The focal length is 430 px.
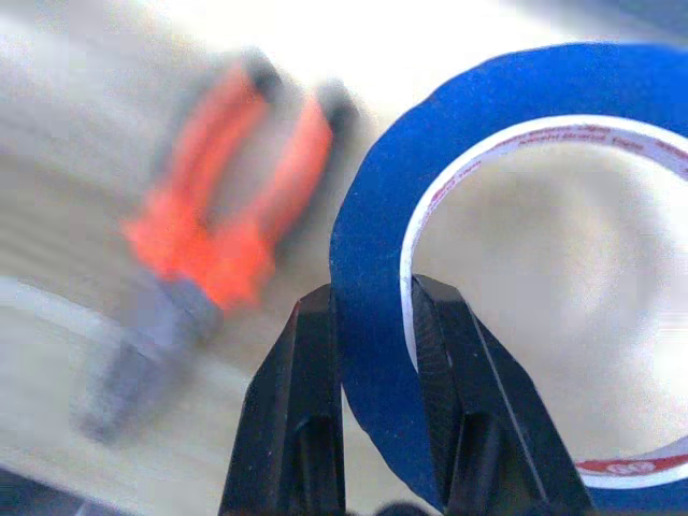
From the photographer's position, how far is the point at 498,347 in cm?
7.3

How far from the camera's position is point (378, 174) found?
102mm

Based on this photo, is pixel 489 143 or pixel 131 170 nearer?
pixel 489 143

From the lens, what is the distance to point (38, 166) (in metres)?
0.158

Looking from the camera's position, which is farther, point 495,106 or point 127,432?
point 127,432

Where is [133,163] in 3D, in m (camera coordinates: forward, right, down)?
(0.156, -0.077, -0.036)

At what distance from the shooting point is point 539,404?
0.064 metres

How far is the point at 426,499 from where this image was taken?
0.091 m

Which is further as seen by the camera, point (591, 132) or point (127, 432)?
point (127, 432)

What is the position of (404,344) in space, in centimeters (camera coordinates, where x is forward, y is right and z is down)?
(9.5, 1.4, 1.9)

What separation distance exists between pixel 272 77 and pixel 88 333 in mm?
114

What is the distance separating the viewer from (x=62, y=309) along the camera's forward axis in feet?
0.480

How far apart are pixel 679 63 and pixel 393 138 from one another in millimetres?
70

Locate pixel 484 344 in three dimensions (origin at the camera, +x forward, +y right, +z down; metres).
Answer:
(0.073, 0.025, 0.015)

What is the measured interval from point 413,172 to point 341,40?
0.093 m

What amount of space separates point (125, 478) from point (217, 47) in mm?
162

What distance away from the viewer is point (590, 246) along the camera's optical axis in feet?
0.482

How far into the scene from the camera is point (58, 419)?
0.465ft

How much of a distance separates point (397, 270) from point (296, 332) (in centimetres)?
3.2

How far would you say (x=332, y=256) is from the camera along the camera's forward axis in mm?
100
